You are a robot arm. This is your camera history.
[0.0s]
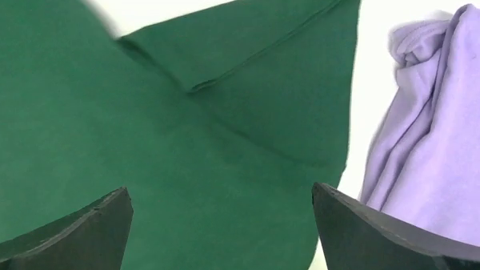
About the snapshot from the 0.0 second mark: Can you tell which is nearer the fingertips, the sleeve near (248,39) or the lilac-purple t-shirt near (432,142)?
The sleeve.

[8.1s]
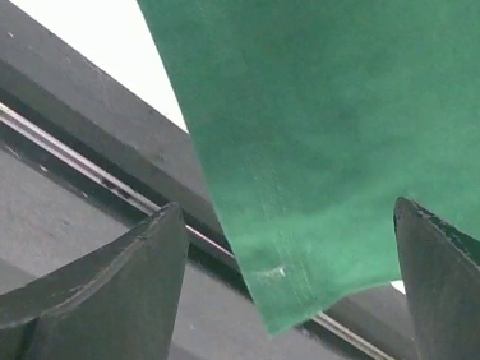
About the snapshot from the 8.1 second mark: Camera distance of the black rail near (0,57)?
14.5 cm.

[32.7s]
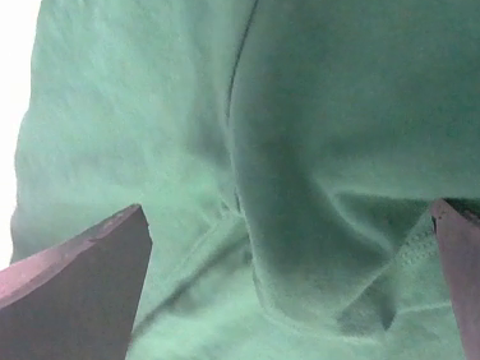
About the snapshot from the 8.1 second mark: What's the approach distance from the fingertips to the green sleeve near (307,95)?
3.5 cm.

